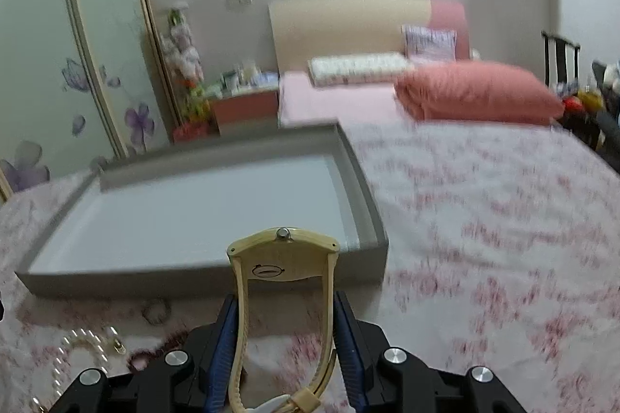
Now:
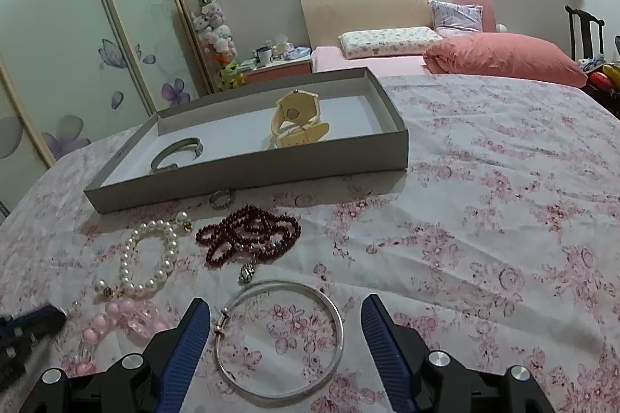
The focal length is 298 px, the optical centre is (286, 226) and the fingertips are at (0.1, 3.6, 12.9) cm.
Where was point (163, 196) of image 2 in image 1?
[95, 293]
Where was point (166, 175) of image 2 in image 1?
[94, 276]
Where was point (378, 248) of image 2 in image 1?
[340, 409]
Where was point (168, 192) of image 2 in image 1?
[99, 291]
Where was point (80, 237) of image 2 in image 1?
[16, 323]
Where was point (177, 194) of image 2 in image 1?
[109, 293]
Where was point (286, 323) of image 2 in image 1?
out of view
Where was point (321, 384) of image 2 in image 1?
out of view
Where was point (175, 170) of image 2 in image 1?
[104, 274]
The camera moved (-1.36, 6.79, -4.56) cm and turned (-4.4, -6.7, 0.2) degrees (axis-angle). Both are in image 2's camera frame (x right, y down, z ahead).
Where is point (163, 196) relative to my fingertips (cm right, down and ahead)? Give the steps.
Match in image 1: (95, 293)
Lens distortion: too large to triangulate
Depth by eye ≈ 26.5 cm
Right of the camera ≈ -11.7 cm
Down from the camera ≈ -2.8 cm
Offset = (right, down, depth) − fingertips = (-11.7, -2.8, 26.5) − (0.1, 3.6, 12.9) = (-11.8, -6.4, 13.6) cm
Is that point where the fingertips would close? no
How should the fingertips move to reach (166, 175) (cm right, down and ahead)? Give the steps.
Match in image 1: (94, 276)
Lens distortion: too large to triangulate
Depth by eye ≈ 24.5 cm
Right of the camera ≈ -10.5 cm
Down from the camera ≈ -4.5 cm
Offset = (right, down, depth) − fingertips = (-10.5, -4.5, 24.5) − (0.1, 3.6, 12.9) = (-10.6, -8.1, 11.6) cm
Is that point where the fingertips would close? no
